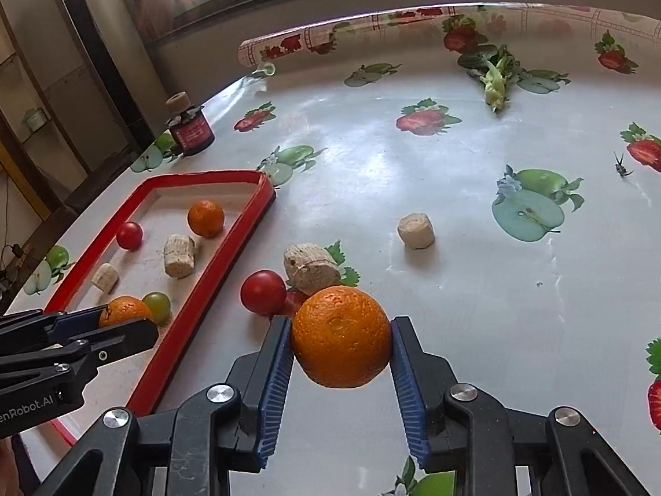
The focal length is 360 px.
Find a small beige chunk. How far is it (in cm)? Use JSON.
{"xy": [414, 228], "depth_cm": 25.2}
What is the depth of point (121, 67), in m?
1.54
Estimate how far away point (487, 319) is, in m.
0.21
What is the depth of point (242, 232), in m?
0.30
